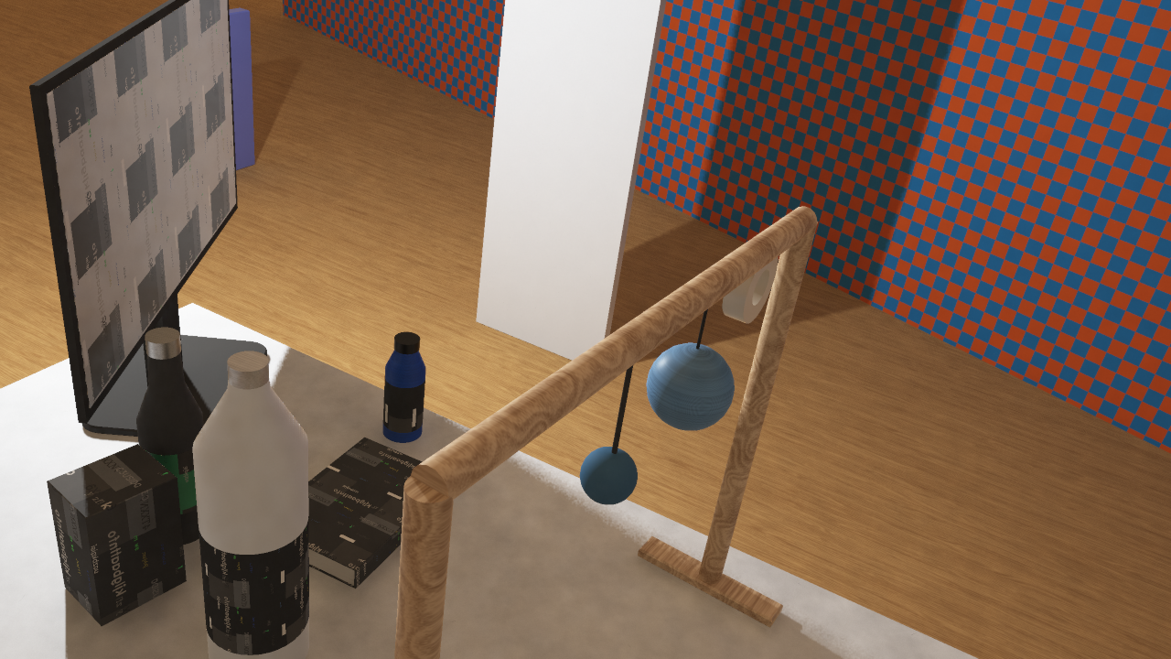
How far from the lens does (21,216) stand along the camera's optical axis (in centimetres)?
308.9

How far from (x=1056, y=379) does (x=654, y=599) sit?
236.8 centimetres

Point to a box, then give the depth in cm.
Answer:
[118, 532], 86.6 cm

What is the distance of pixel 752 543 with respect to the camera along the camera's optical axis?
86.59 inches

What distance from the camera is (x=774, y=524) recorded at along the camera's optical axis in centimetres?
226.6

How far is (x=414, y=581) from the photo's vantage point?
19.09 inches

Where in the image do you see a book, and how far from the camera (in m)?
[357,511], 1.040 m

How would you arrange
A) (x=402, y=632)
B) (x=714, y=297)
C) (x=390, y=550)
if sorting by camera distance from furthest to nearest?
1. (x=390, y=550)
2. (x=714, y=297)
3. (x=402, y=632)

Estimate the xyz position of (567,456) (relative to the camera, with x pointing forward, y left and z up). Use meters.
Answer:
(2.387, 0.044, -0.309)

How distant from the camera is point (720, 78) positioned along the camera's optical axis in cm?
357.1

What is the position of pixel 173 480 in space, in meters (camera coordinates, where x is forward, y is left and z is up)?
(0.891, 0.375, -0.138)

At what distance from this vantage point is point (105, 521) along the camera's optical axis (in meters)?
0.85

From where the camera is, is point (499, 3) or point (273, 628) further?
point (499, 3)

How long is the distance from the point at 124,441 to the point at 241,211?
235.8cm

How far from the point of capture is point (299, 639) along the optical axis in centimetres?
87.1

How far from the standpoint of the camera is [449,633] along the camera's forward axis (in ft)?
3.10

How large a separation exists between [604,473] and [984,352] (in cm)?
275.2

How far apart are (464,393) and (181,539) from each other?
1.64 m

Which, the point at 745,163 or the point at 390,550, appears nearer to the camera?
the point at 390,550
